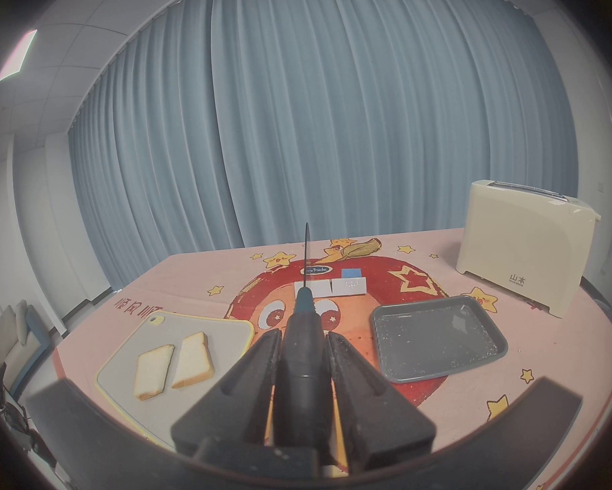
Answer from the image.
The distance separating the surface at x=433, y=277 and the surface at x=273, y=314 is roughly 28 centimetres.
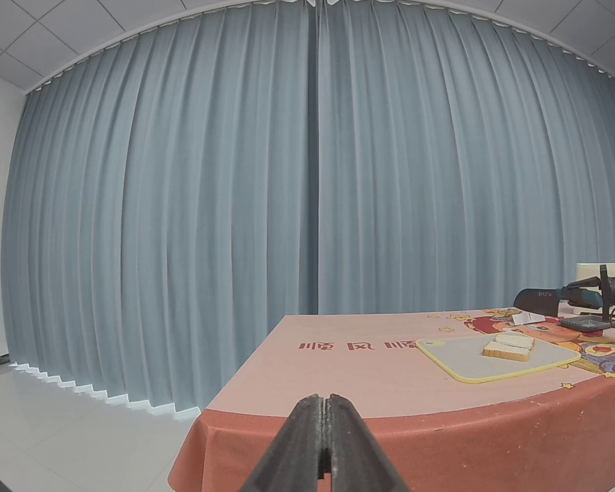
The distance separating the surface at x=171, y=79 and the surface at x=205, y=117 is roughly 40 centimetres.
